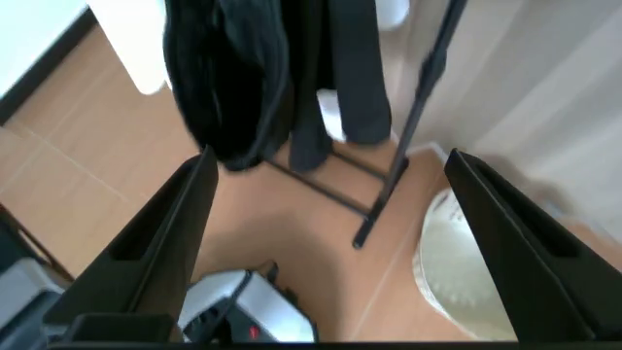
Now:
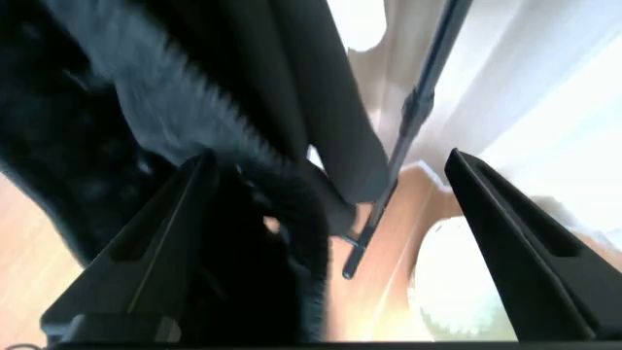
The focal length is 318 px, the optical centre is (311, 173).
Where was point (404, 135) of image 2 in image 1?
[419, 98]
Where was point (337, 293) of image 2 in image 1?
[346, 263]
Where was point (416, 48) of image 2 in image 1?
[432, 30]
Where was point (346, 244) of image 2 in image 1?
[357, 217]
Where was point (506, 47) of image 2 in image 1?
[514, 31]
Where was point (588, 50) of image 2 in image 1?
[585, 32]
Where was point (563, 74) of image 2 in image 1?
[563, 55]
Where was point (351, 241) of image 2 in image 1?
[362, 215]
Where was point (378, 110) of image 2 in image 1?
[393, 92]
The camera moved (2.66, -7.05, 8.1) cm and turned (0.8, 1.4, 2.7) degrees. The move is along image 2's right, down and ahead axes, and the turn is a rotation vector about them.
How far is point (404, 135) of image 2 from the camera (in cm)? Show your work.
In image 1: (419, 98)
Lens distortion: small
Without the rotation = (419, 98) rotated by (-0.8, -1.4, -2.7) degrees = (407, 98)
Shift in y = 98 - 135 = -37 px
Pixels from centre = 98 - 173 = -75 px
Depth = (focal length * move down - pixels from centre * move ahead) / shift = (318 * (-7.05) - (-75) * 8.1) / (-37) = (-2241.9 - (-607.5)) / (-37) = -1634.4 / (-37) = 44.2 cm
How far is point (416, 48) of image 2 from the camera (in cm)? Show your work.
In image 1: (432, 30)
Lens distortion: small
Without the rotation = (432, 30) rotated by (-0.8, -1.4, -2.7) degrees = (416, 31)
Shift in y = 31 - 48 = -17 px
Pixels from centre = 31 - 173 = -142 px
Depth = (focal length * move down - pixels from centre * move ahead) / shift = (318 * (-7.05) - (-142) * 8.1) / (-17) = (-2241.9 - (-1150.2)) / (-17) = -1091.7 / (-17) = 64.2 cm
